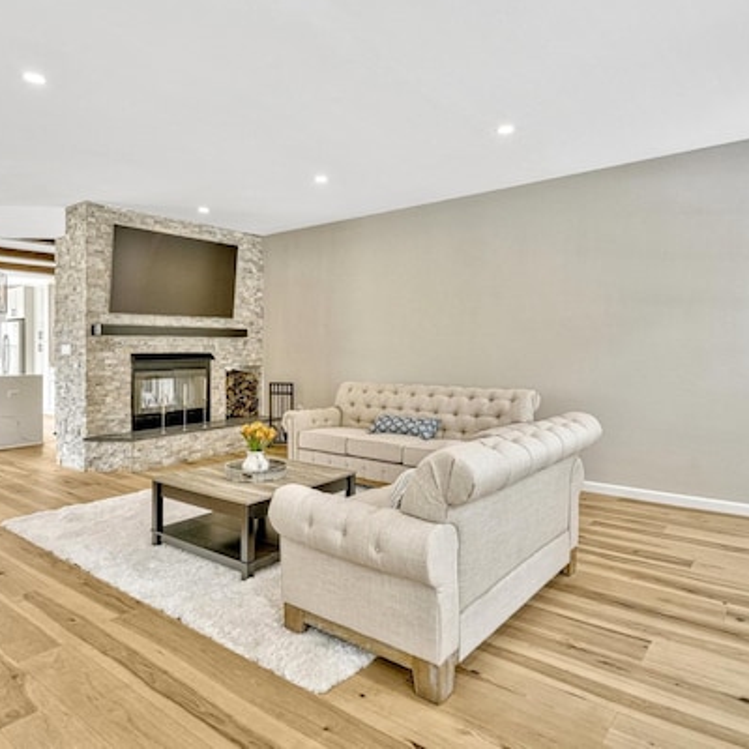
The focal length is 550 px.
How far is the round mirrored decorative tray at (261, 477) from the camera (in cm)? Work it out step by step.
Edges: (224, 470), (286, 470)
Physical span: about 39.4 cm
Apparent span = 286 - 224 = 62 px
Depth = focal length * physical span / apparent span = 550 * 39.4 / 62 = 349.5 cm
